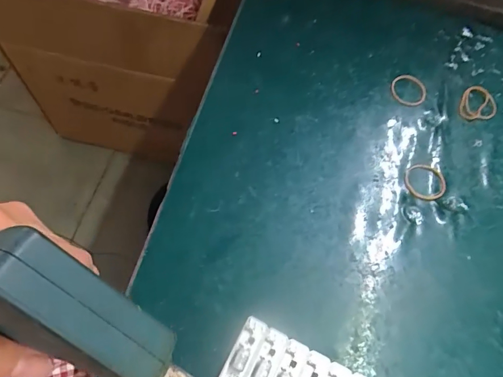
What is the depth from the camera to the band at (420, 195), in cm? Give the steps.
Edges: (404, 182), (445, 182)
Physical size across the view ≈ 3.2 cm
Size in the image = 445 − 404 = 41 px
Focal length ≈ 410 px
Distance from the camera = focal length × physical size ÷ size in the image = 410 × 3.2 ÷ 41 = 32.0 cm
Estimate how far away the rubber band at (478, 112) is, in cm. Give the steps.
Edges: (458, 107), (496, 107)
Physical size across the view ≈ 3.3 cm
Size in the image = 496 − 458 = 38 px
Distance from the camera = focal length × physical size ÷ size in the image = 410 × 3.3 ÷ 38 = 35.6 cm
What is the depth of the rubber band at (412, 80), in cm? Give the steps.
Edges: (390, 90), (426, 90)
Physical size across the view ≈ 3.1 cm
Size in the image = 426 − 390 = 36 px
Distance from the camera = focal length × physical size ÷ size in the image = 410 × 3.1 ÷ 36 = 35.3 cm
